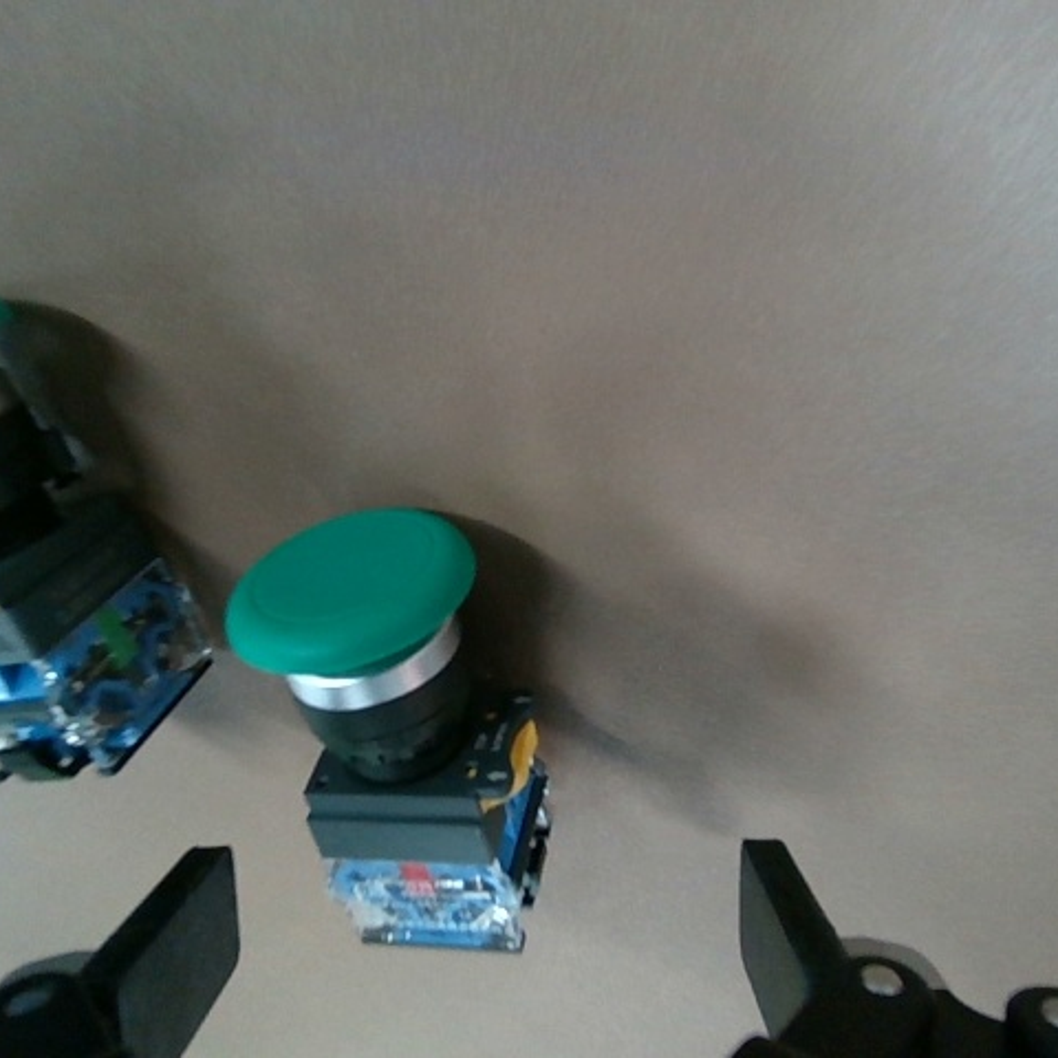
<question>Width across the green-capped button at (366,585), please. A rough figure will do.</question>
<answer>Roughly 0.04 metres.</answer>
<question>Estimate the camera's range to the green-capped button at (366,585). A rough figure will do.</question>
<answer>Roughly 0.13 metres.</answer>
